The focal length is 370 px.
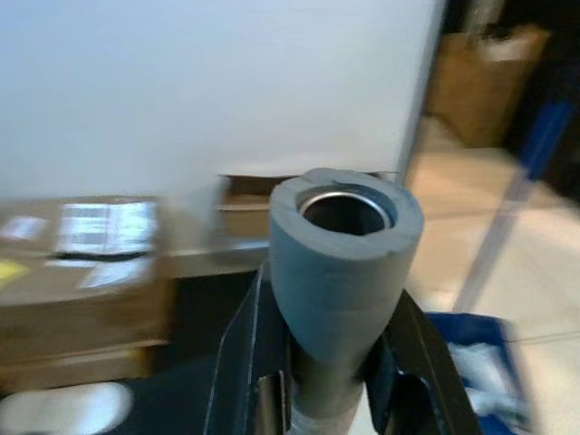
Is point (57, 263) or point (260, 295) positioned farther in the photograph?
point (57, 263)

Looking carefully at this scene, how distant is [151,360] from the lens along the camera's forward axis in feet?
2.783

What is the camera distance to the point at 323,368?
2.84 inches

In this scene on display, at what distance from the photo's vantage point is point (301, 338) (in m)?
0.067

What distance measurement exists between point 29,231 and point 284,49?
0.667 meters

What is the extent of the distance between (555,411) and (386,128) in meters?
0.726

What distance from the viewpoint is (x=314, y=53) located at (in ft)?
2.486

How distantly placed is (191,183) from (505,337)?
82.2 cm

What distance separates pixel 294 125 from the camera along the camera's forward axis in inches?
32.73

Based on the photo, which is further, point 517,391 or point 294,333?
point 517,391

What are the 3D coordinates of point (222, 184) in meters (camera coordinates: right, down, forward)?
(-0.164, -0.070, 0.889)

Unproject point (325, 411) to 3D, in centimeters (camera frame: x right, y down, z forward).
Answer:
(0.8, 4.7, 8.7)

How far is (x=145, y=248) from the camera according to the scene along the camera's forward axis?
77.9 cm

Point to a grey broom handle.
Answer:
(345, 263)

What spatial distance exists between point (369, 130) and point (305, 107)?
0.548 ft

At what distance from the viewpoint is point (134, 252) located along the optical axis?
793 millimetres

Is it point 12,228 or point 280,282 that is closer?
point 280,282

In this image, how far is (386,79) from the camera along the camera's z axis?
81.3 centimetres
